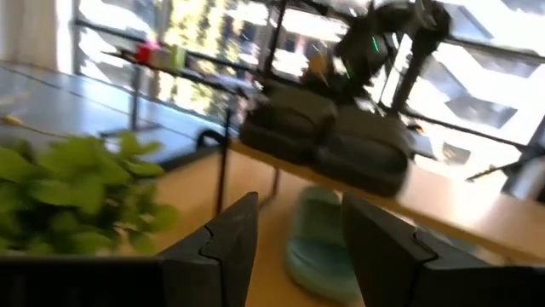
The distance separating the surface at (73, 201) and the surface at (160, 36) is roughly 3901 millimeters.
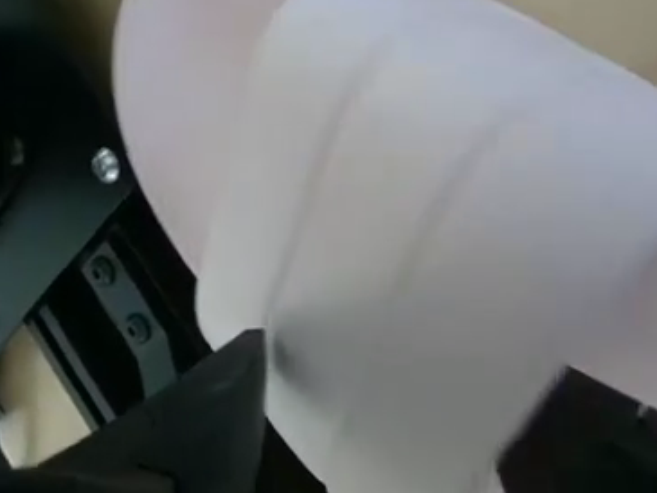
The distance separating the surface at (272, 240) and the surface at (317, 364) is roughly 24 millimeters.
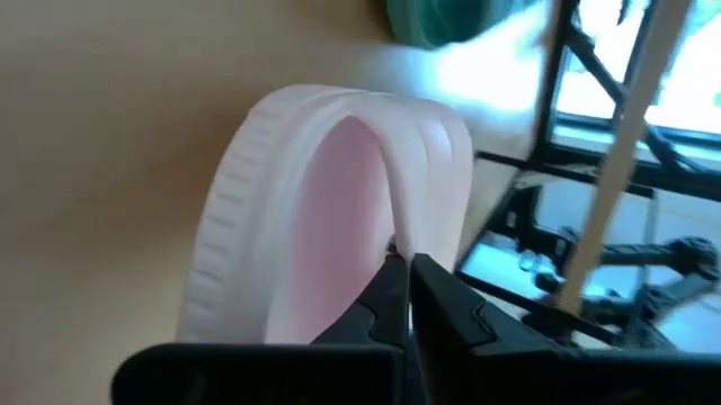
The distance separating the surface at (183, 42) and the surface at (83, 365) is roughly 121 millimeters.
